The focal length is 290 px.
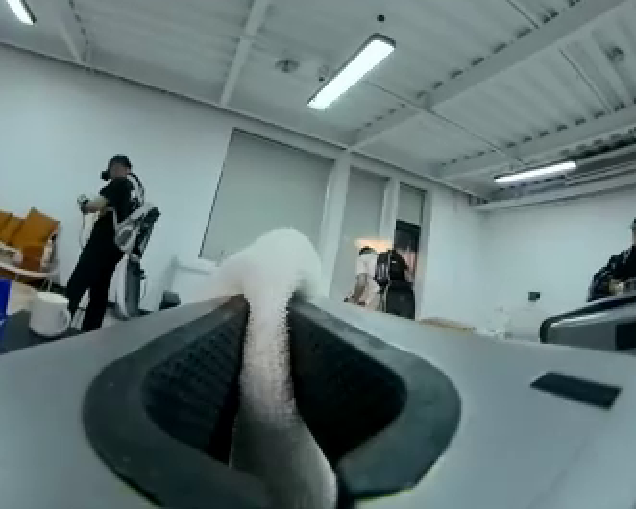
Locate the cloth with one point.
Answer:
(268, 279)

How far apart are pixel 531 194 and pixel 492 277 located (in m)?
1.635

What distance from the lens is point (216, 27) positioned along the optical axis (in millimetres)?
1975

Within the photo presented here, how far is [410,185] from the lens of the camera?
4935 millimetres

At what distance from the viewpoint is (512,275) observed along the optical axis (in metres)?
5.033

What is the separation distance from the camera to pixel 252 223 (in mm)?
3791

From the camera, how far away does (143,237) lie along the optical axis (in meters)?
2.078

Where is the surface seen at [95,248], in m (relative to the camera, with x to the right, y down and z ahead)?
(-1.661, 0.059, 1.862)

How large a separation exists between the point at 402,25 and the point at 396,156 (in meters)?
2.675

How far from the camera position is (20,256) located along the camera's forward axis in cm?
180.1

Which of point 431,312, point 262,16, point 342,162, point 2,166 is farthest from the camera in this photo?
point 431,312

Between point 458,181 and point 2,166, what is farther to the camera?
point 458,181

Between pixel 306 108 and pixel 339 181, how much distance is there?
122.4 cm

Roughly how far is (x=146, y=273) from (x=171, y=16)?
9.424 ft

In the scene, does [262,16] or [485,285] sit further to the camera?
[485,285]

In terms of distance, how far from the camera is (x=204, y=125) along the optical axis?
3.298 metres

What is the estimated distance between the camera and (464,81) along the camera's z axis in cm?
232.7

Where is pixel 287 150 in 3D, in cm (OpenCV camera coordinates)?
(-41.4, -145.1, 392.3)
